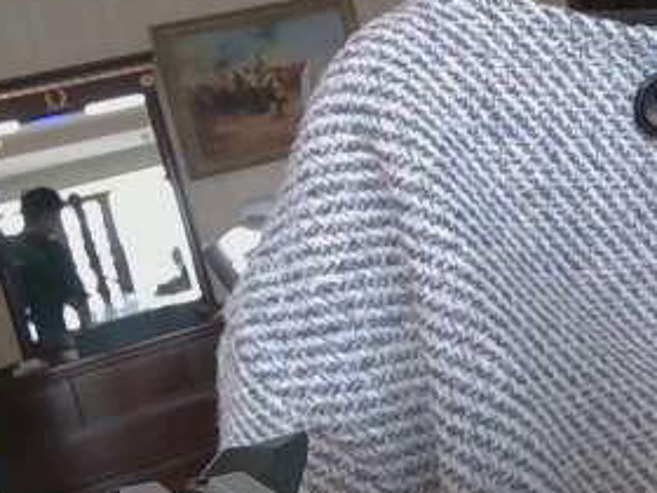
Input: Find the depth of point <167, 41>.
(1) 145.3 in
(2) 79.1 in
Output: 1
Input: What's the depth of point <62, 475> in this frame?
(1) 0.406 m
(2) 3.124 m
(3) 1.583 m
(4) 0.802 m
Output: 2
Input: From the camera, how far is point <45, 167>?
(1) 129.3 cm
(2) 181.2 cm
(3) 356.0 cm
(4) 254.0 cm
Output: 3
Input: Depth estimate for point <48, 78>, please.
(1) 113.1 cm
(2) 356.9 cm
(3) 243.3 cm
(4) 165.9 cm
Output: 2
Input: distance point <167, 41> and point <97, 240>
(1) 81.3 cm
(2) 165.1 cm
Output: 1
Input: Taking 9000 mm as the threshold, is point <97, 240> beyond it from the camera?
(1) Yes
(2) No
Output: 2
